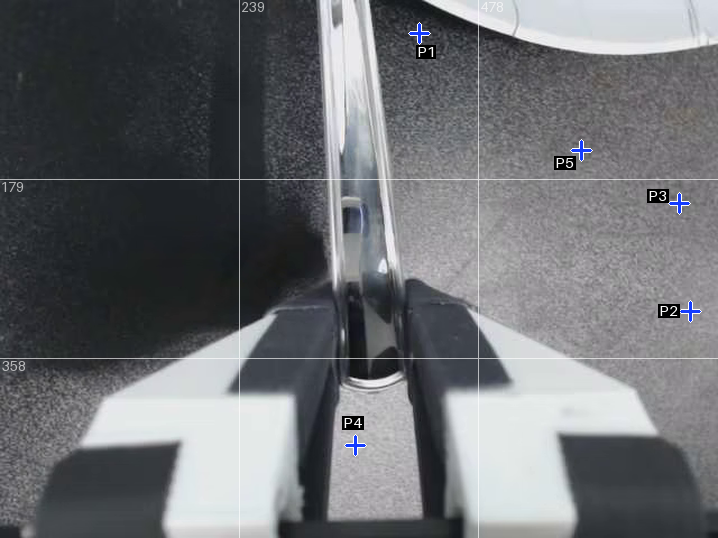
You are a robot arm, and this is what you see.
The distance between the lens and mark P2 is 18 cm.
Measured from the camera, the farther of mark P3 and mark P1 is mark P3.
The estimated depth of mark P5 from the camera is 16 cm.
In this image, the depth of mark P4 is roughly 17 cm.
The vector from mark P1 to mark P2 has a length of 10 cm.
